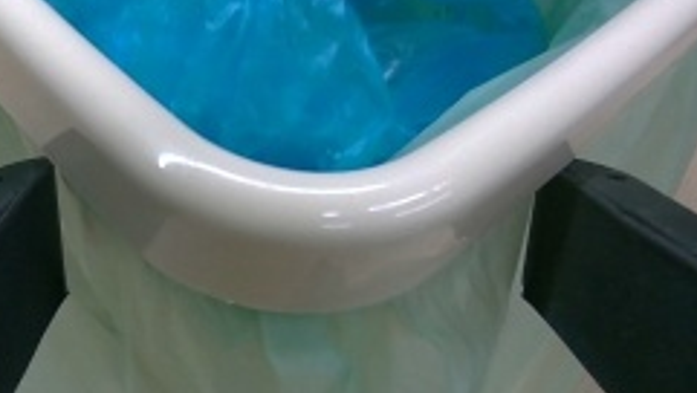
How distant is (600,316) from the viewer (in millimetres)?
90

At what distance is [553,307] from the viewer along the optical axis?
0.10m

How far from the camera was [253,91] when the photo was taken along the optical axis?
0.291 ft

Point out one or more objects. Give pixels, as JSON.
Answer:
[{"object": "thin green liner", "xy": [241, 377]}]

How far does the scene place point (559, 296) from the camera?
0.10 meters

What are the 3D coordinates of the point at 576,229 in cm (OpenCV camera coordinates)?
(3.1, 0.4, 9.2)

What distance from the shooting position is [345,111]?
9.3cm

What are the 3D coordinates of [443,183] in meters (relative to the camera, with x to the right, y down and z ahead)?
(0.010, -0.002, 0.074)

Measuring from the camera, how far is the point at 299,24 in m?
0.09

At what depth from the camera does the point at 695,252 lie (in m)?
0.08

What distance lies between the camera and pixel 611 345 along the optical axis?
89 mm
